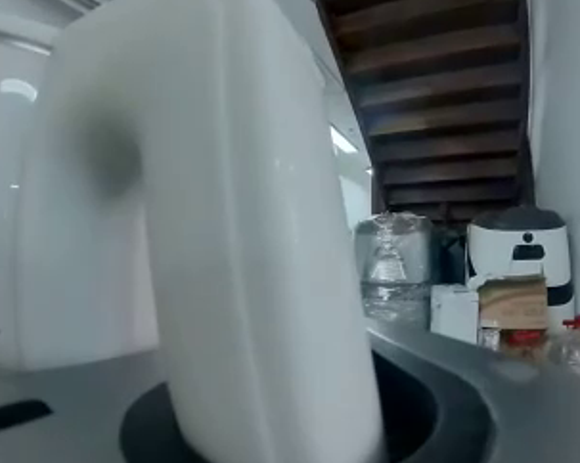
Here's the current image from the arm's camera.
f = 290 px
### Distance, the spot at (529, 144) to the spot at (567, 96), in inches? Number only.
36.0

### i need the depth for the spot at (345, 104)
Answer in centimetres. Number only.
312.3

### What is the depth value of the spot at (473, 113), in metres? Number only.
1.773

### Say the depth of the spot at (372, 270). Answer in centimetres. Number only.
178.7

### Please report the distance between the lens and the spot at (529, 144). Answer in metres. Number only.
1.874

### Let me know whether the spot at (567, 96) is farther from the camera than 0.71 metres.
yes

